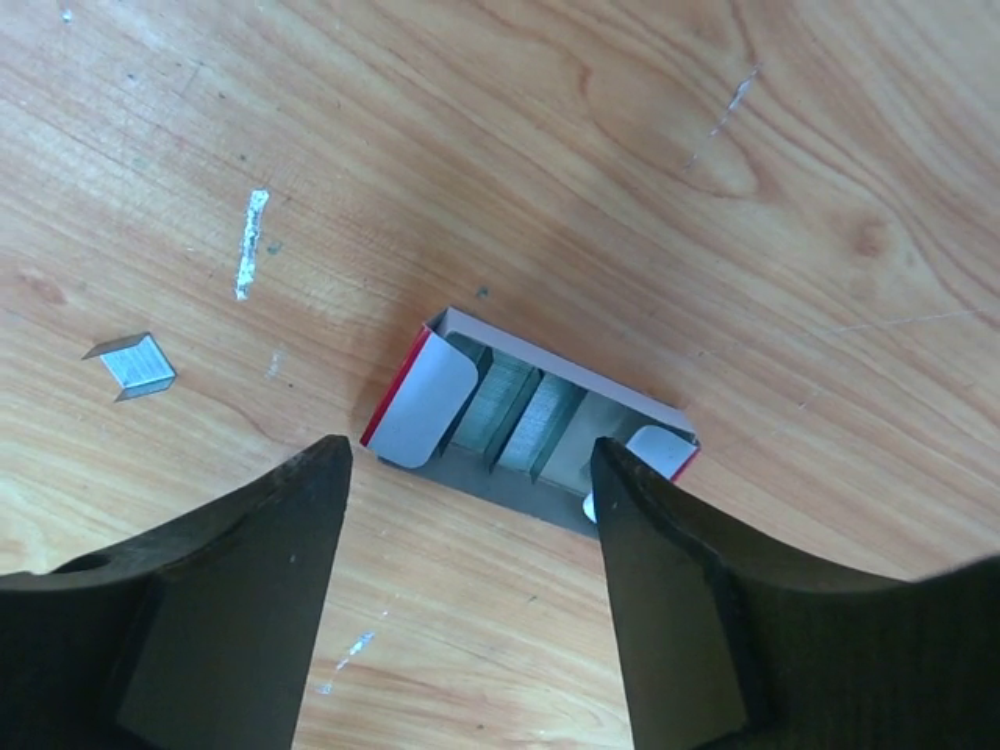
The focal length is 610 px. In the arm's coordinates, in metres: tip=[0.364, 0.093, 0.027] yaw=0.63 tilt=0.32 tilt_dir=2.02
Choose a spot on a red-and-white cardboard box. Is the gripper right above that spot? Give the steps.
Red-and-white cardboard box: at (488, 414)
Spot straight below the gripper: (468, 436)
Offset right in the picture ≈ 0.005 m
Offset up in the picture ≈ 0.006 m
Picture right, in the arm's axes = (cos(yaw), sin(yaw)) = (cos(0.63), sin(0.63)) = (0.808, 0.589)
Picture up, in the arm's axes = (-sin(yaw), cos(yaw)) = (-0.589, 0.808)
Move = offset right * picture right + offset up * picture up = 0.005 * (0.808, 0.589) + 0.006 * (-0.589, 0.808) = (0.001, 0.008) m
Goal = tip + move = (0.364, 0.093) + (0.001, 0.008) = (0.365, 0.101) m
Distance to move = sqrt(0.001^2 + 0.008^2) = 0.008 m
Lined up (within 0.02 m)? 0.008 < 0.02, so yes
